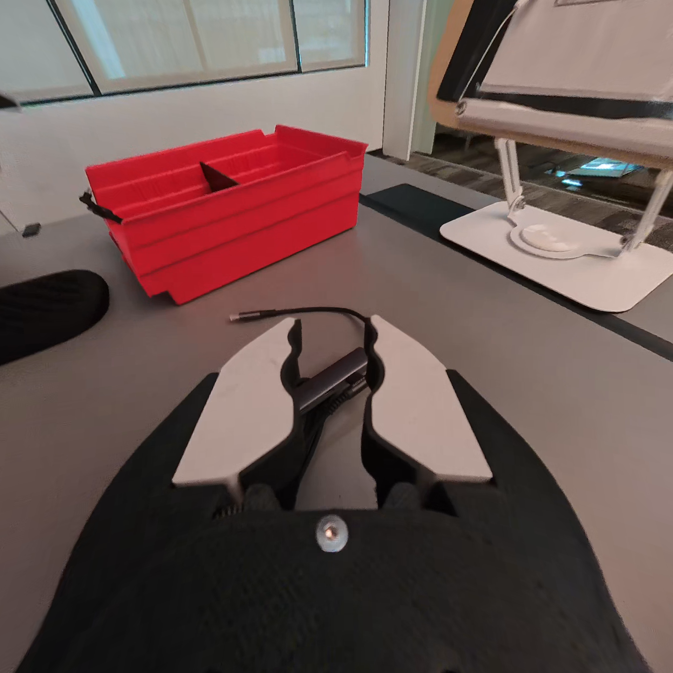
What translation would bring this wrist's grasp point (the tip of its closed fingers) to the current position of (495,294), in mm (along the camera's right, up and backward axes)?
(169, 38, -152)

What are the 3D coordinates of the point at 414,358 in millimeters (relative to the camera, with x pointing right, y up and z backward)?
(28, -8, -100)

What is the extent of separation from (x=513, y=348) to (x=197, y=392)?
0.254 m

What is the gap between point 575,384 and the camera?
0.716ft

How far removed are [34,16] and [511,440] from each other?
9.811 ft

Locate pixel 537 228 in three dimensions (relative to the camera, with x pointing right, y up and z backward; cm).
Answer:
(25.9, 14.0, -36.5)

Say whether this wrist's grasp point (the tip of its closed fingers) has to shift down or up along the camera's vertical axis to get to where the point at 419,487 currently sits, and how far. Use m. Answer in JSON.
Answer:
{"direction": "down", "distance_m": 0.041}

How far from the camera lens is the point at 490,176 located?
2564 mm

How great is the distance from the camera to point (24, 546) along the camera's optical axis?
16.5cm

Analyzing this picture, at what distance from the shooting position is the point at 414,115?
2.779m

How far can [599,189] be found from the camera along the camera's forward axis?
209.2cm

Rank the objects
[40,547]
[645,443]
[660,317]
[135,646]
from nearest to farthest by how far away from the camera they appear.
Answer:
[135,646] → [40,547] → [645,443] → [660,317]

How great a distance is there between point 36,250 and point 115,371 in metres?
0.344

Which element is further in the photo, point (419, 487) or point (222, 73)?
point (222, 73)

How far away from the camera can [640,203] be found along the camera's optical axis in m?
1.925

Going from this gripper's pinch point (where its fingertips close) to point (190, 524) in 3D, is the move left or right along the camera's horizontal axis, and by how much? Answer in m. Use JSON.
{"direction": "left", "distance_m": 0.027}

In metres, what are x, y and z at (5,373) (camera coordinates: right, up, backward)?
(-0.304, -0.034, -0.259)

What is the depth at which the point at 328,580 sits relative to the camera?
45mm

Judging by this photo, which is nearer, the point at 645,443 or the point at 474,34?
the point at 645,443

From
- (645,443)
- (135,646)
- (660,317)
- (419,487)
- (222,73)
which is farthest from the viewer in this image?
(222,73)

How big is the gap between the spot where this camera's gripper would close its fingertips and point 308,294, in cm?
17.6

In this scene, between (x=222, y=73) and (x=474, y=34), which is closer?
(x=474, y=34)

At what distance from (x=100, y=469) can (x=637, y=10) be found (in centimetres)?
48.3

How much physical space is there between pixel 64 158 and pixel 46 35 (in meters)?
0.638

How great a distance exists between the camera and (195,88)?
2109mm

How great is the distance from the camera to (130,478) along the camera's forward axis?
63 mm

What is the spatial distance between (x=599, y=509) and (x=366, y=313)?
0.698 ft
